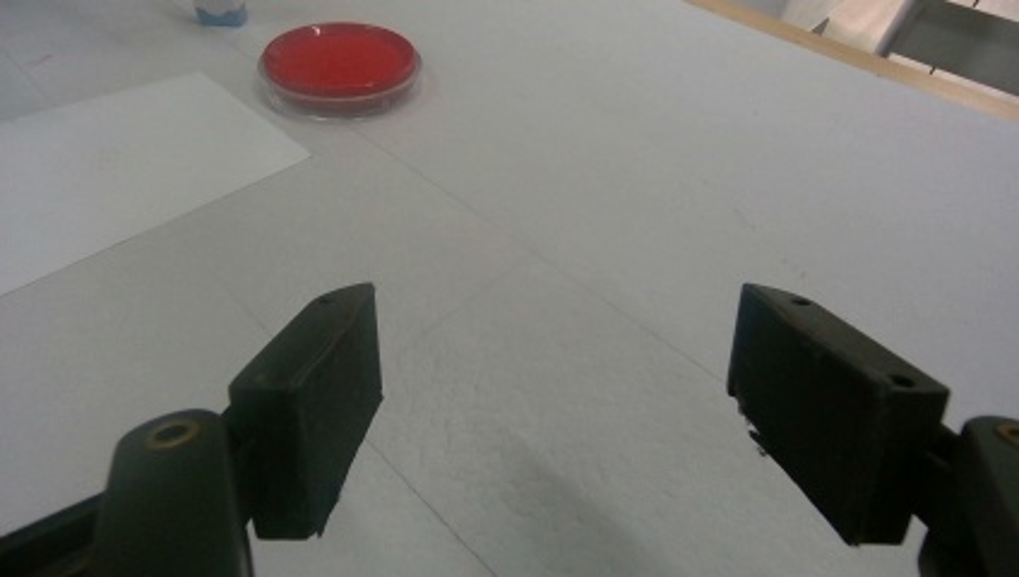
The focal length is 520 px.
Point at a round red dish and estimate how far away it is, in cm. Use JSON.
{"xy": [340, 63], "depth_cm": 26.1}
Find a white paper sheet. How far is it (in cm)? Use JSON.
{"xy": [106, 169], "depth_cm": 21.1}
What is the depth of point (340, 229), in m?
0.200
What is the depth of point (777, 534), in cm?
13.8
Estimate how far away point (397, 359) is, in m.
0.164
